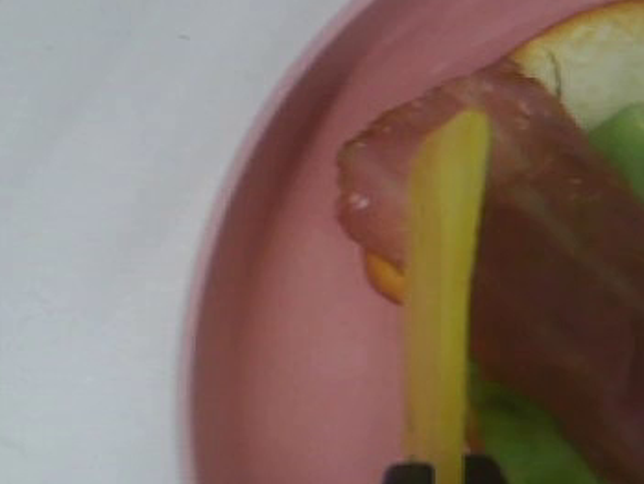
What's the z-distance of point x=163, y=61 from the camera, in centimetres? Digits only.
22.2
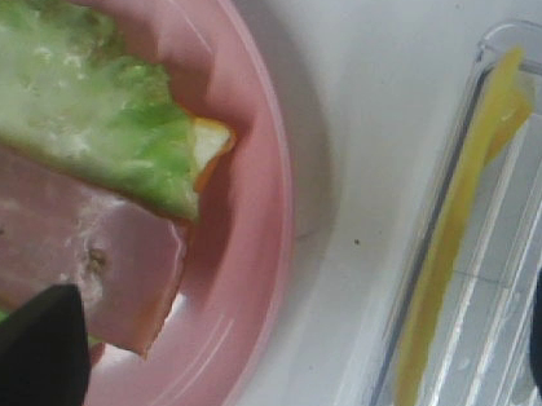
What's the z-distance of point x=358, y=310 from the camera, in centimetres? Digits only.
22.3
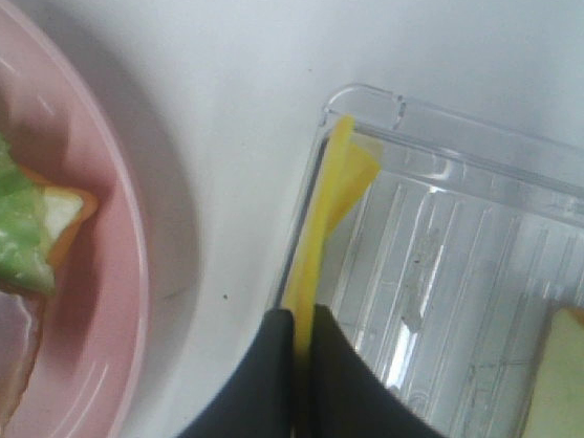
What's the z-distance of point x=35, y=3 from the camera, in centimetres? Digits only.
17.5
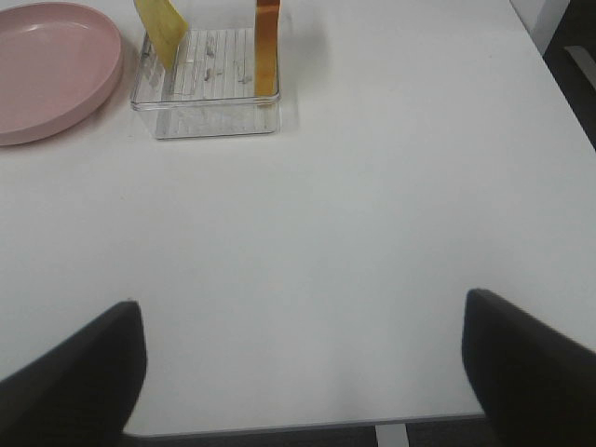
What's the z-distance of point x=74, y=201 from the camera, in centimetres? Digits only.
40.4
